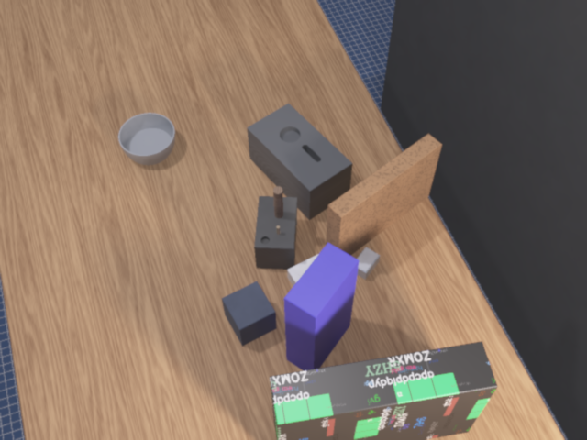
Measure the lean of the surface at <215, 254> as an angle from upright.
90 degrees

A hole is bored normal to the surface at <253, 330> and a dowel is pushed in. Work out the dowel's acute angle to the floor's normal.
90 degrees

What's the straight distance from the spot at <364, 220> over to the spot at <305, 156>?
12.1 cm

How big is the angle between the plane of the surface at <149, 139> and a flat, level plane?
0 degrees

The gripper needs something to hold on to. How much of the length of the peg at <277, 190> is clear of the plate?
5.2 cm

